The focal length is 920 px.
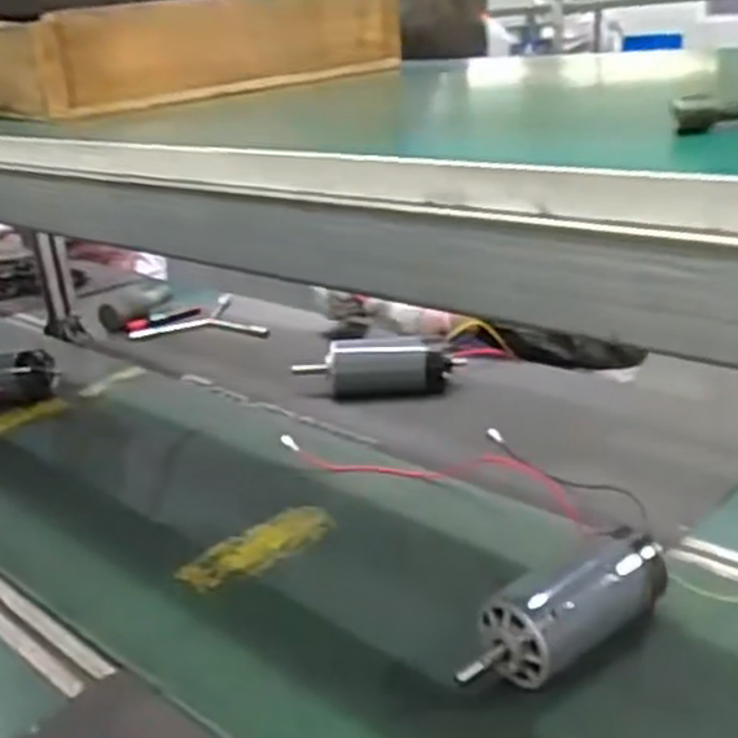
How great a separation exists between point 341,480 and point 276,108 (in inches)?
16.42

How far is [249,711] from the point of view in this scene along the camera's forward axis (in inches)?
25.68

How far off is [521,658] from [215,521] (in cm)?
39.9

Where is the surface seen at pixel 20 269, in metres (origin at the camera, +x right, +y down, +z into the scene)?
(-0.701, -0.198, 1.859)

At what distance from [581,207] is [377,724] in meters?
0.45

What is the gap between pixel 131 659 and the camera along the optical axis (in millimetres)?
720

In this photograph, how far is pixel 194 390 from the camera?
4.096 ft

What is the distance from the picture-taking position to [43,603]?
80.2cm

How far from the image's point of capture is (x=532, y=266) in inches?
12.47

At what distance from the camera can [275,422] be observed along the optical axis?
109.6 cm

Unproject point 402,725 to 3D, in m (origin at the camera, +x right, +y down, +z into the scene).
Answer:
(0.023, 0.247, 0.626)

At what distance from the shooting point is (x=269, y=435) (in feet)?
3.47

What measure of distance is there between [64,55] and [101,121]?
0.05 metres

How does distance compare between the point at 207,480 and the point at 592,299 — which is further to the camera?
the point at 207,480

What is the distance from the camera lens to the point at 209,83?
26.47 inches

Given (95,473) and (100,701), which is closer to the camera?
(100,701)

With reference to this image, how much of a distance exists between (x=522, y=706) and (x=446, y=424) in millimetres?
479

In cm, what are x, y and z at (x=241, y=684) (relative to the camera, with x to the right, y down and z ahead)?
(-9.6, 23.8, 68.3)

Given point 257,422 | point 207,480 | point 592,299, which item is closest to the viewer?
point 592,299

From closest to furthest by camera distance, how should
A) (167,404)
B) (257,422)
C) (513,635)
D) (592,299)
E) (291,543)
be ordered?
(592,299) → (513,635) → (291,543) → (257,422) → (167,404)

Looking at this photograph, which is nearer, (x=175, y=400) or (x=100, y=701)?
(x=100, y=701)

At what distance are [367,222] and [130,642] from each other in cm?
50.9

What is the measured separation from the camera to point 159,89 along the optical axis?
2.148 ft
